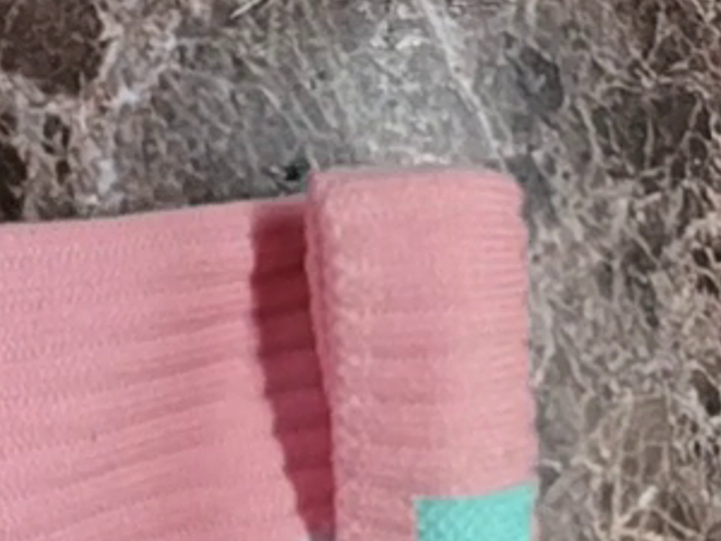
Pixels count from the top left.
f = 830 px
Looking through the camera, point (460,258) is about 0.08 metres away.
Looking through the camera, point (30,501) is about 0.08 metres away.
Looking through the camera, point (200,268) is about 0.09 metres away.
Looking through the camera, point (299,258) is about 0.09 metres away.
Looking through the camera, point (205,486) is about 0.09 metres away.
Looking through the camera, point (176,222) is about 0.09 metres away.
